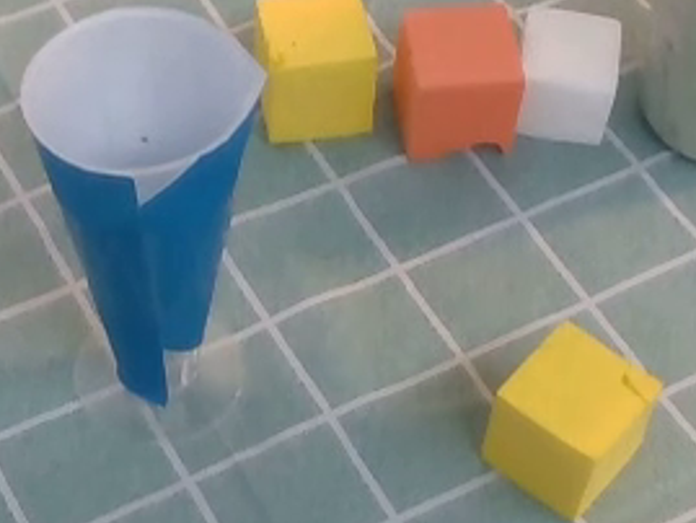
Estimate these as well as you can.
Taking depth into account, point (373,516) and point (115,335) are 9.3cm apart.
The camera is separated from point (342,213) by 53.0cm.
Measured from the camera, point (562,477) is 44.9cm away.
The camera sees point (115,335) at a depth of 45.1cm.
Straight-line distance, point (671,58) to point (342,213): 11.8cm.
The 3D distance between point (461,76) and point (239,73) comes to 14.3cm.
